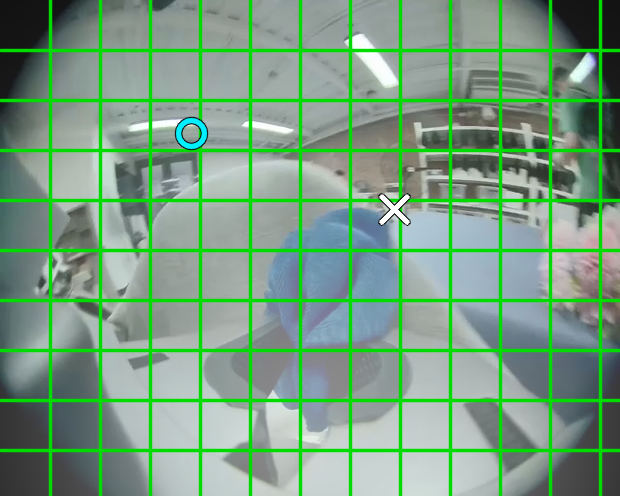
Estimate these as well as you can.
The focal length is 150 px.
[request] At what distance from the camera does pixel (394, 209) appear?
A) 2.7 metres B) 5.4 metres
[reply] A) 2.7 metres
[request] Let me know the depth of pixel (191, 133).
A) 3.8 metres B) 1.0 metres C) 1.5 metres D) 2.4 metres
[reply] D) 2.4 metres
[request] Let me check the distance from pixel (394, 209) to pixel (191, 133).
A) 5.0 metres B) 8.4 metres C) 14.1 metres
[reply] A) 5.0 metres
